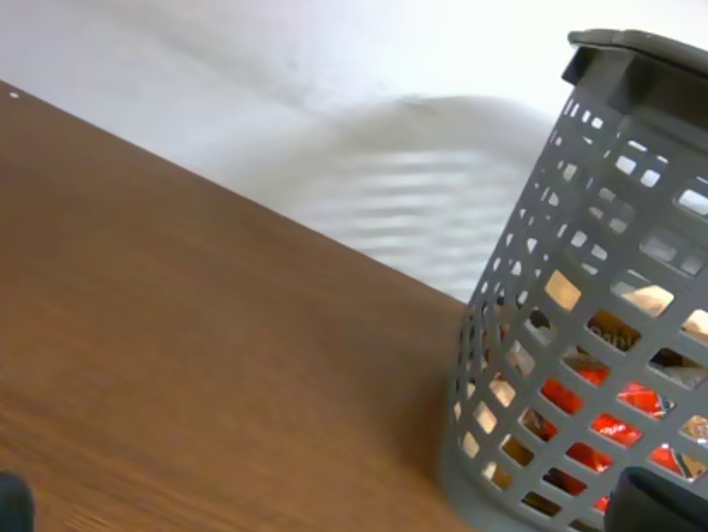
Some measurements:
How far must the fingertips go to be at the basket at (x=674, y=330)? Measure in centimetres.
21.5cm
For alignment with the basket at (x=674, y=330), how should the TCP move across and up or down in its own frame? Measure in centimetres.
right 15.1cm, down 4.7cm
